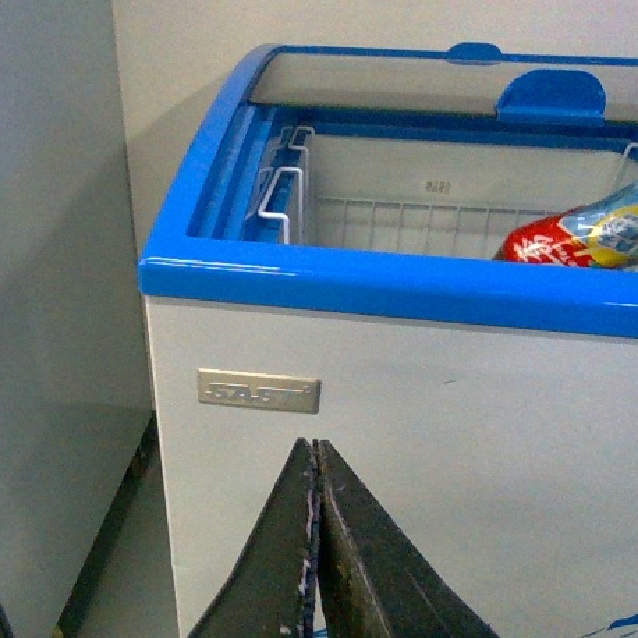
The maximum extent of the nameplate is roughly 6.8 centimeters.
